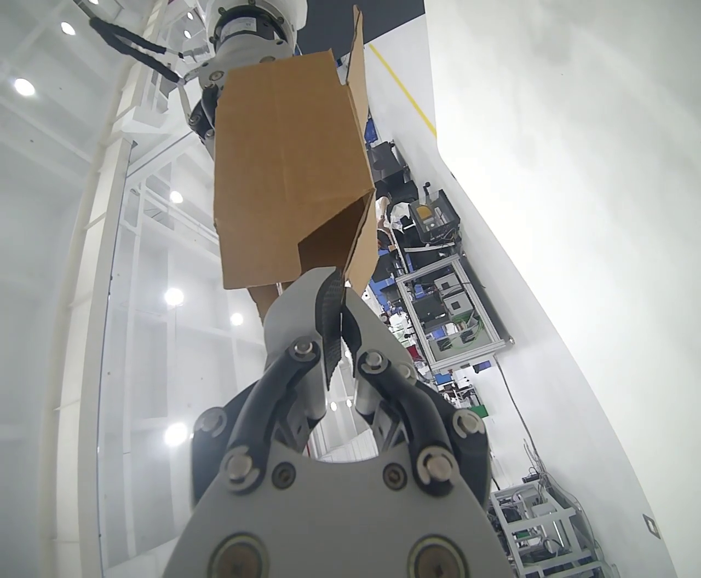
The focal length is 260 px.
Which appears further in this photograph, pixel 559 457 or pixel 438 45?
pixel 559 457

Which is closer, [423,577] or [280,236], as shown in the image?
[423,577]

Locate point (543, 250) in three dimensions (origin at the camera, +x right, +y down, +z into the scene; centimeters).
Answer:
(32.3, -6.7, 40.7)

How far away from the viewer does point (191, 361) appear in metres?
4.74

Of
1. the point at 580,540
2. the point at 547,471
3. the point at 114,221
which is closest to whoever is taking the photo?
the point at 580,540

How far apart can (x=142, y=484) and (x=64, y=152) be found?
5.69m

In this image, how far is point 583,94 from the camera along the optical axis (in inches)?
8.76

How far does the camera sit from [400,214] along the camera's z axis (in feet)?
11.04

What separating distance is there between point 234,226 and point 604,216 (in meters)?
0.37

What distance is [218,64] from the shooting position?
18.5cm

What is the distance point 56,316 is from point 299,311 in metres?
5.56

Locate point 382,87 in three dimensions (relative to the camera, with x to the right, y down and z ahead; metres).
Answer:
(0.583, -2.919, 3.618)

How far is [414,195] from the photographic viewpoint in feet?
13.62

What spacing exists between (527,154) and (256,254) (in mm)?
409

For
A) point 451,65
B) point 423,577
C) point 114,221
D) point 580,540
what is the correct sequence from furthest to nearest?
point 114,221 > point 580,540 > point 451,65 > point 423,577

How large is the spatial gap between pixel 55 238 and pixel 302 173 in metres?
5.86

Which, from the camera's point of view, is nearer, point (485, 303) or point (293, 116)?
point (293, 116)

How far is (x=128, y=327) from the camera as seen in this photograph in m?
4.05

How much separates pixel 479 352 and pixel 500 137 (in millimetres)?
2802

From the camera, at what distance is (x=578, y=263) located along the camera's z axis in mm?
338

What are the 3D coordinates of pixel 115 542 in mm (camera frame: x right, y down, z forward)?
(-3226, 3574, 3268)

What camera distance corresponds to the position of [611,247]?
27.2 cm

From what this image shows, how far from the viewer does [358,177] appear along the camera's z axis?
0.421ft
